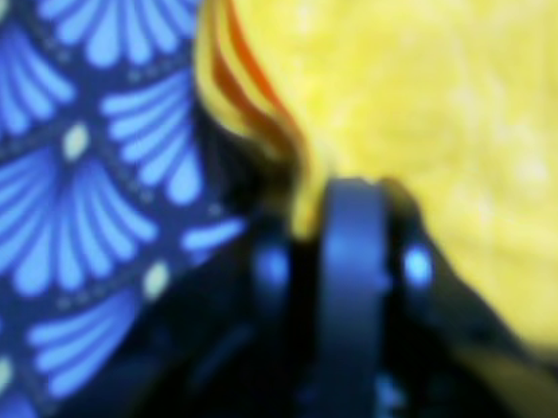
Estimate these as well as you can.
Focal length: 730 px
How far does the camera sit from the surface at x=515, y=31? 0.118 m
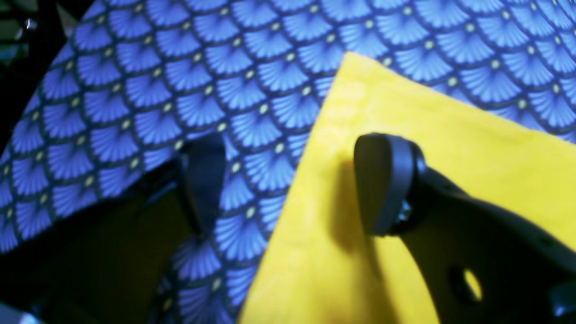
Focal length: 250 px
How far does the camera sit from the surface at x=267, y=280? 0.121 m
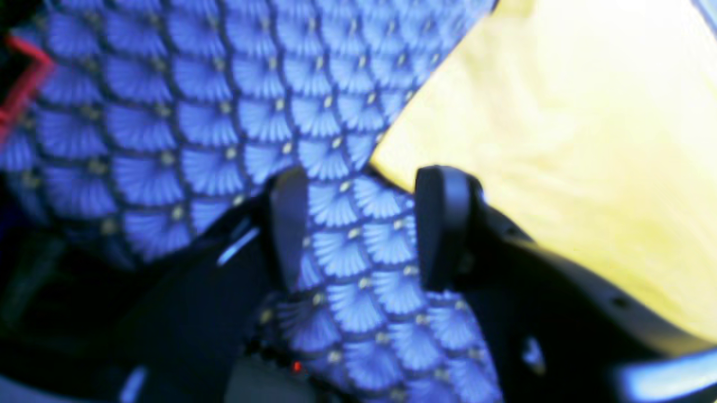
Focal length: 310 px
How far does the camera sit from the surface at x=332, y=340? 0.156 m
